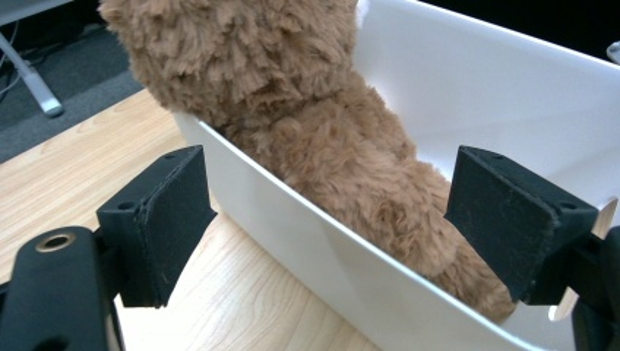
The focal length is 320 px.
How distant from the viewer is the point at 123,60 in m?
1.589

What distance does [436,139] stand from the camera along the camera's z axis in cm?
28.9

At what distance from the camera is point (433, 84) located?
0.889ft

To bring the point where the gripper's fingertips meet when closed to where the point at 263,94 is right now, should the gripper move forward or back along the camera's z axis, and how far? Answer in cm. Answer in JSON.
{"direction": "forward", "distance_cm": 3.2}

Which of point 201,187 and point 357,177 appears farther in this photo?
point 357,177

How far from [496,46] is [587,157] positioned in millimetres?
99

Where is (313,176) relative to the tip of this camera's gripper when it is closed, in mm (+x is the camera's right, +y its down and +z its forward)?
(-3, 5, 39)

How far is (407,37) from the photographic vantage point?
26.9 cm

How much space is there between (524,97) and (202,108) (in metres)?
0.222

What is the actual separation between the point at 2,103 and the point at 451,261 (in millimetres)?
1938

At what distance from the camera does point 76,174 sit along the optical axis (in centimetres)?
33.2

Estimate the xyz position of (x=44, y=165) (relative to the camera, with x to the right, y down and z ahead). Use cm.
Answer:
(-28.7, -1.1, 34.0)

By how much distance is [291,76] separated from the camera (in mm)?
135

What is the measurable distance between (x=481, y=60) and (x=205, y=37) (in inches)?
8.18

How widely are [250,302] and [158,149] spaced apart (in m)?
0.203

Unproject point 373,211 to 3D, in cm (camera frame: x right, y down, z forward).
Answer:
(2.9, 1.6, 14.4)

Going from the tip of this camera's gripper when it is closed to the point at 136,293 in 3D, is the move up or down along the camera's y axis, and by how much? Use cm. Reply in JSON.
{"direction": "down", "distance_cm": 3.2}

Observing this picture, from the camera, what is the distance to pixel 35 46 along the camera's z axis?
1.635m

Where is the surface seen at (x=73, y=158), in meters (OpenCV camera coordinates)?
(-0.260, -0.019, 0.346)

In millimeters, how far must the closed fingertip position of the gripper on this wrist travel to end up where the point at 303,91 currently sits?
50

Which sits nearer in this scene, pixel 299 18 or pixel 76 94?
pixel 299 18

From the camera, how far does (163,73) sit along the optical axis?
5.55 inches

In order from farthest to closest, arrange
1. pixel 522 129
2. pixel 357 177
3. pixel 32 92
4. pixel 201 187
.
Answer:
pixel 32 92 → pixel 522 129 → pixel 357 177 → pixel 201 187

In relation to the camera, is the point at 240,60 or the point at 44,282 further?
the point at 240,60

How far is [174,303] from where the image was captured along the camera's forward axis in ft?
0.822

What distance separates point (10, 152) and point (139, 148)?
1.296 meters

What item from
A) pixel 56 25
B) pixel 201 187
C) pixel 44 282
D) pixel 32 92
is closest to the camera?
pixel 44 282
